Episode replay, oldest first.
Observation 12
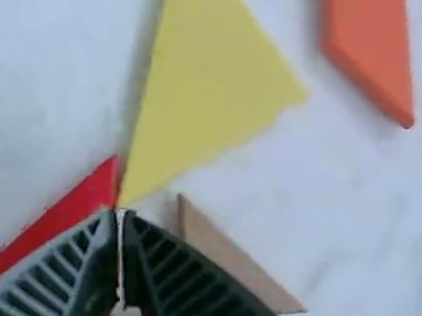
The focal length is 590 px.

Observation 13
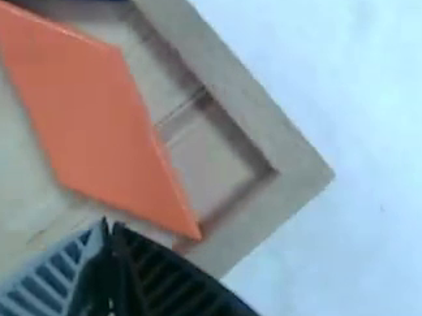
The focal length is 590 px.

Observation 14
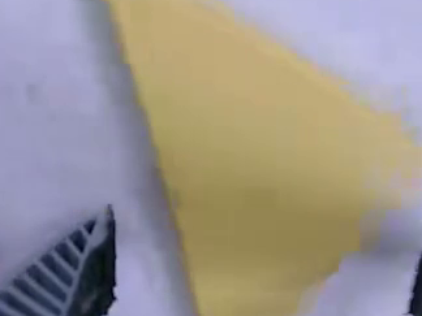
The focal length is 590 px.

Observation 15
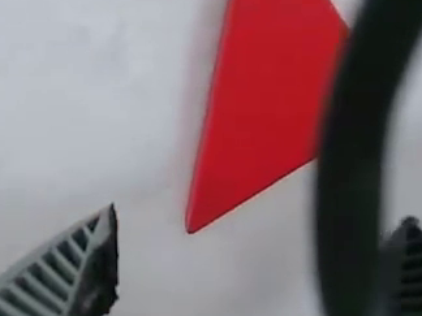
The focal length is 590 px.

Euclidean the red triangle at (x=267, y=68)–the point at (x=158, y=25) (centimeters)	3.1
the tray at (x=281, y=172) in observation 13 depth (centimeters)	14.0
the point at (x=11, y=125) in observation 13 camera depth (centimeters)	13.5
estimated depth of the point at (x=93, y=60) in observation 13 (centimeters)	13.2
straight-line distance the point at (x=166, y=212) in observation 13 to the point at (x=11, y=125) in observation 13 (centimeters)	4.2
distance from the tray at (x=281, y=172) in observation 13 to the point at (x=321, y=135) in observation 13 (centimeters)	1.4
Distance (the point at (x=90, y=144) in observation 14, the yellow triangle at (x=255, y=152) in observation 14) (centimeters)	3.2
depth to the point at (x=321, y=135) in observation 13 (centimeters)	14.4
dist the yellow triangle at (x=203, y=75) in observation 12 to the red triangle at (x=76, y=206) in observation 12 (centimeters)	5.2
